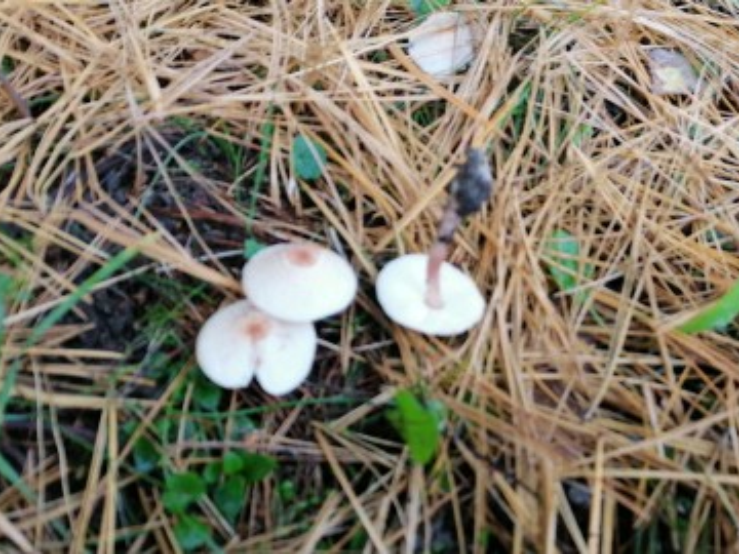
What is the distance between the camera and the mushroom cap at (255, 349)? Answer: ~338mm.
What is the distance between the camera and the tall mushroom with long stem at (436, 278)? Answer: ~351mm.
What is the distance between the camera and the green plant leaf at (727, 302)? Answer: ~362mm.
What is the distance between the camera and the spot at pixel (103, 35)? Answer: ~411mm.
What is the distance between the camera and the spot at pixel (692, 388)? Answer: ~364mm.
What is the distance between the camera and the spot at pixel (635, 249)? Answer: ~384mm.
